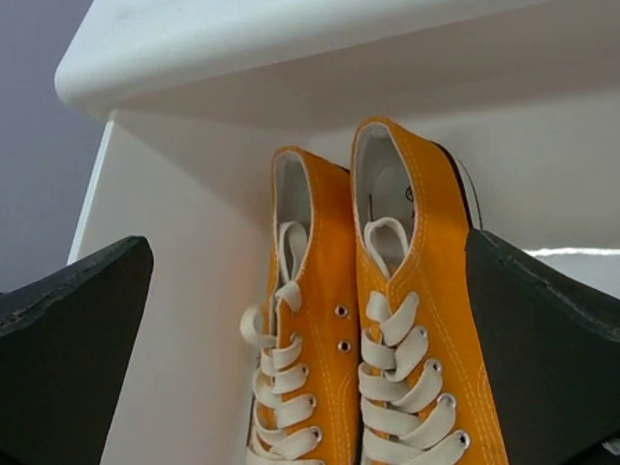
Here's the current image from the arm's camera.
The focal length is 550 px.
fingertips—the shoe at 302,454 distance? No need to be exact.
About 7 inches

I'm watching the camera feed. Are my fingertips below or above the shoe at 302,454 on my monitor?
Above

